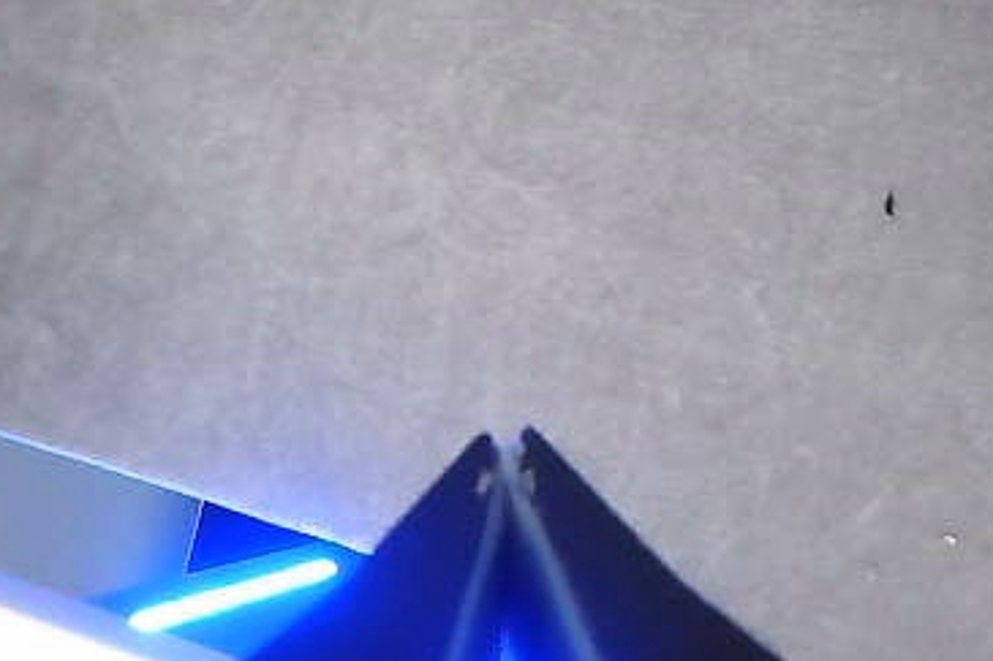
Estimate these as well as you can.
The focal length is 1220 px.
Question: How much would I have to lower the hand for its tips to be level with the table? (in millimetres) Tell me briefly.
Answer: The tips are 207 mm up.

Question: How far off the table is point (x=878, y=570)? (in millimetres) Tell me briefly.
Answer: It's 0 mm up.

